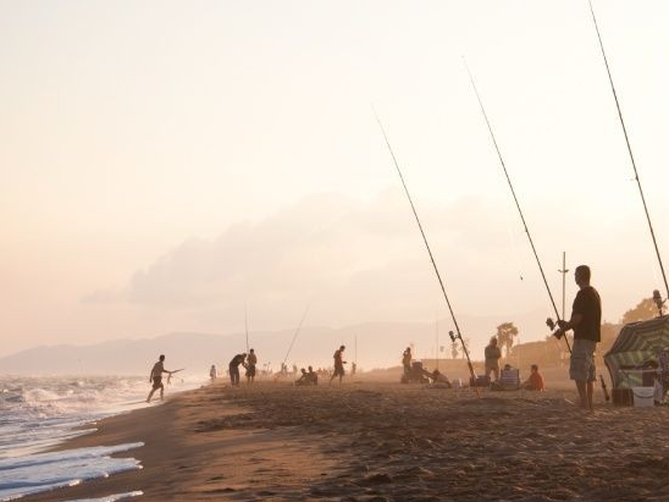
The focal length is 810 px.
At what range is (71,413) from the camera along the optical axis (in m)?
26.5

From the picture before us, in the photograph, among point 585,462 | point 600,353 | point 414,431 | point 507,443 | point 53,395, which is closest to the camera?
point 585,462

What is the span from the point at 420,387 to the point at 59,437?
55.3ft

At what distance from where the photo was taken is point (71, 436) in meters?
16.2

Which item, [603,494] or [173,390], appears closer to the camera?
[603,494]

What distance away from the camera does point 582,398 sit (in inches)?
517

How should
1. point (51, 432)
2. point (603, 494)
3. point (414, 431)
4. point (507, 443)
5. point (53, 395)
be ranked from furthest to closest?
1. point (53, 395)
2. point (51, 432)
3. point (414, 431)
4. point (507, 443)
5. point (603, 494)

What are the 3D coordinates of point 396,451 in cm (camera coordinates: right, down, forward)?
(64, 206, 830)

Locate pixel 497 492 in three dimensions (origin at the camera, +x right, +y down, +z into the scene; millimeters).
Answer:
(1140, 1691, 5625)

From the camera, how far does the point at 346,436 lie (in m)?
10.6

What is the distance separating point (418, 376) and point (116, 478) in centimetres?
2885

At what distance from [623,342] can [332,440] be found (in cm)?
721

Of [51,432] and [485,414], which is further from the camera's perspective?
[51,432]

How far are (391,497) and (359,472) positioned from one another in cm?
141

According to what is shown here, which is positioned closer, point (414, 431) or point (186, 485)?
point (186, 485)

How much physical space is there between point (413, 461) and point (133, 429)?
10620mm

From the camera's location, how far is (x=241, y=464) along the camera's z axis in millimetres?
8210

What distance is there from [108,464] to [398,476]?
5026 mm

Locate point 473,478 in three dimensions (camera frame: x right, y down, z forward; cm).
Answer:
(109, 178, 631)

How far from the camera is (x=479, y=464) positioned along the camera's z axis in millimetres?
7004

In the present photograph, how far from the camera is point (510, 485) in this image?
5.89 m

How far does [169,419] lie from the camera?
18140 mm

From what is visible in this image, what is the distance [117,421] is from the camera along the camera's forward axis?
20.1 metres
